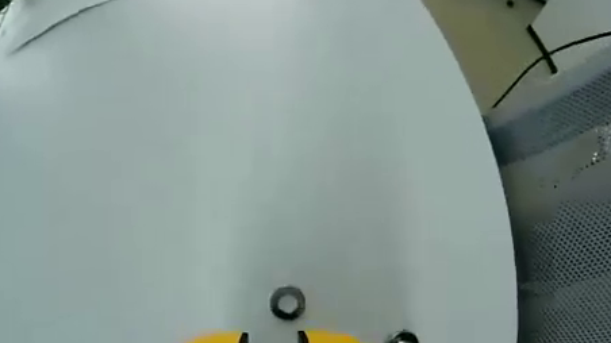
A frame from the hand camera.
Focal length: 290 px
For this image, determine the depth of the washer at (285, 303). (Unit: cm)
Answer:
15.1
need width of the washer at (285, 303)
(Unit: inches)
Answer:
0.8
